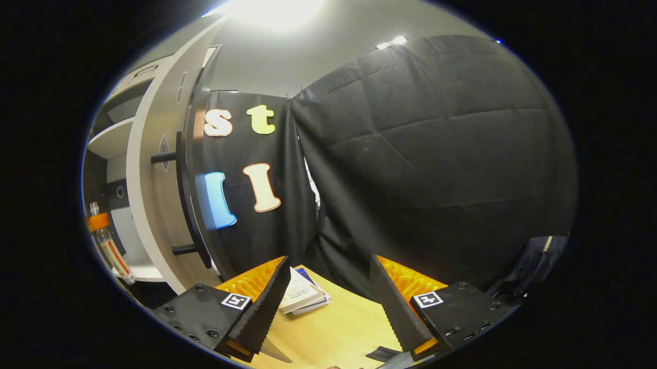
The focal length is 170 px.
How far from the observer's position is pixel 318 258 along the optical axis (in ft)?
3.223

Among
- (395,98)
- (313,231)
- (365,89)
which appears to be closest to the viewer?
(395,98)

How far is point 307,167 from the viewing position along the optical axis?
1088 millimetres

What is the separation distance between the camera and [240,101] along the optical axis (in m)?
0.902

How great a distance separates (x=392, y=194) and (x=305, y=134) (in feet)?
2.336

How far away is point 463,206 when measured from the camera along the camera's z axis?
47.6 centimetres

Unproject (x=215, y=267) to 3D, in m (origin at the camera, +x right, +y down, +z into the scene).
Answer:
(-0.249, 0.203, 0.255)

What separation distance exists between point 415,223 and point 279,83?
156.7 cm

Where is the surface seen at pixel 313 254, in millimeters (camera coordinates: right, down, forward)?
(-97, 510, 973)

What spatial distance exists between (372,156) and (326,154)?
312 millimetres

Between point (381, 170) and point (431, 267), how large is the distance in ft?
1.905

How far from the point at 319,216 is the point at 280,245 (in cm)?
33.4

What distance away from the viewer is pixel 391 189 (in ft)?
2.265

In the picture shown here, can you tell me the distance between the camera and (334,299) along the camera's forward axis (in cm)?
50.1

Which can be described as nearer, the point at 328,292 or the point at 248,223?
the point at 328,292

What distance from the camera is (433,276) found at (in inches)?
21.68

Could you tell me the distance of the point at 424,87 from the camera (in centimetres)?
50.3

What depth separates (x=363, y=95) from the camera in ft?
2.366

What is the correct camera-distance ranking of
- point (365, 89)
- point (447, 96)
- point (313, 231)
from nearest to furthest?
point (447, 96) < point (365, 89) < point (313, 231)

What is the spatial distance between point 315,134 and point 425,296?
39.77 inches

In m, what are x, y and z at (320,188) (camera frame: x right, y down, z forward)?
(-0.046, 0.025, 1.010)

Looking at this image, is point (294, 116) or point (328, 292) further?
point (294, 116)

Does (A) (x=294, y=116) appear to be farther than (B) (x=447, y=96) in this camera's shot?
Yes
